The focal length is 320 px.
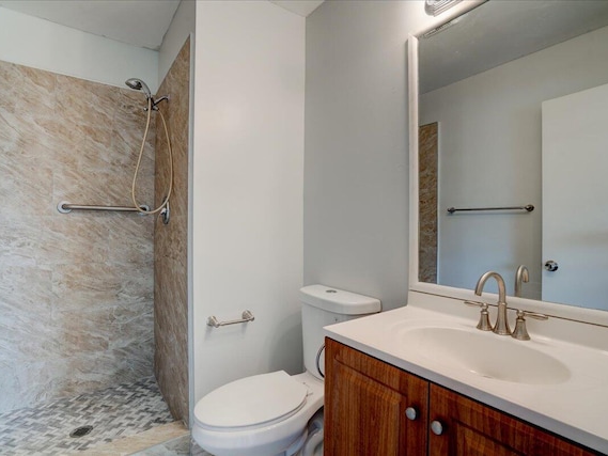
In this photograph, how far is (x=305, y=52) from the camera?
78.0 inches

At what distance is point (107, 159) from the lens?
2303 millimetres

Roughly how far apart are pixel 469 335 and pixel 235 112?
1510 mm

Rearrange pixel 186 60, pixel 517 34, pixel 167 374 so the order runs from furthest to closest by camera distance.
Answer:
1. pixel 167 374
2. pixel 186 60
3. pixel 517 34

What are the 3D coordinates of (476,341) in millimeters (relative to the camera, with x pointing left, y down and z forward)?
(-545, 358, 988)

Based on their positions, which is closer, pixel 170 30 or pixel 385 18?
pixel 385 18

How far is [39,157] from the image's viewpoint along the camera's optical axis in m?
2.09

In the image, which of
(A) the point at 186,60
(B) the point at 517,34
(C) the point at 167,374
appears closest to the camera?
(B) the point at 517,34

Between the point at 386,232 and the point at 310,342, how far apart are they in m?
0.66

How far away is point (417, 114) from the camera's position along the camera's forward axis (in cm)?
132

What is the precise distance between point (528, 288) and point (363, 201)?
2.55ft

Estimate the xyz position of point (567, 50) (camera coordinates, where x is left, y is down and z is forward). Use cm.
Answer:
(-81, -55, 95)

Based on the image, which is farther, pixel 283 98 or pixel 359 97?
pixel 283 98

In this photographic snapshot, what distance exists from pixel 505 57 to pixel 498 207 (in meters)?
0.54

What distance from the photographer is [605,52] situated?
880mm

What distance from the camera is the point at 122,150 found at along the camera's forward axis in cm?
236

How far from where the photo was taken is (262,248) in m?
1.83

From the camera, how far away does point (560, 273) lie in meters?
0.95

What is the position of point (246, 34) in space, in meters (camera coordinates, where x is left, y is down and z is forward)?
(0.32, -1.06, 1.76)

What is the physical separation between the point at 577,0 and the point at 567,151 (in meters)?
0.46

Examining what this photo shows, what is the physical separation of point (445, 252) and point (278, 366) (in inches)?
46.4

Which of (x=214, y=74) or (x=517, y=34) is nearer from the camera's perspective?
(x=517, y=34)

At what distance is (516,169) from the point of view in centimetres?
110
